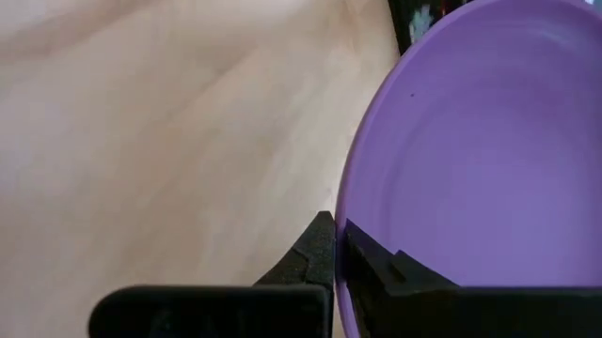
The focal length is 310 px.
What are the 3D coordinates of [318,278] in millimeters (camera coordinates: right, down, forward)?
(3, 22, 62)

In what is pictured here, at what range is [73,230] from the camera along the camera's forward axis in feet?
0.38

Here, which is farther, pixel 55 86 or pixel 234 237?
pixel 234 237

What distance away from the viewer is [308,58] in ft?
0.85

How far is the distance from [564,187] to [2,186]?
0.25 metres

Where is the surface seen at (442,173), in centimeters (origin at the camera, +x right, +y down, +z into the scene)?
(6.5, 0.2, 14.2)

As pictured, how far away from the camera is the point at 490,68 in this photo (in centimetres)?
14.0

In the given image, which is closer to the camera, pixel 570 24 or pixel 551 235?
pixel 570 24

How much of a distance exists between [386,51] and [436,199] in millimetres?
347

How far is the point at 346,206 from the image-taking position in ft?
0.33

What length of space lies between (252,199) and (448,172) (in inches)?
4.63

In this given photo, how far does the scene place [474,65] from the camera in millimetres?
138

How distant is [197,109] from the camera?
6.51 inches

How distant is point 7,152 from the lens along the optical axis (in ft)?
0.33

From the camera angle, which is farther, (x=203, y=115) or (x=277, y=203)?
(x=277, y=203)

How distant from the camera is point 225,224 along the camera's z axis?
18.0 cm

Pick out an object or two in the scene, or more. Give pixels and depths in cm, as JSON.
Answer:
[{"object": "purple plate", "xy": [489, 161], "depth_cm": 14.8}]

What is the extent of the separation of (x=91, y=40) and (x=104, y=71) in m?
0.01
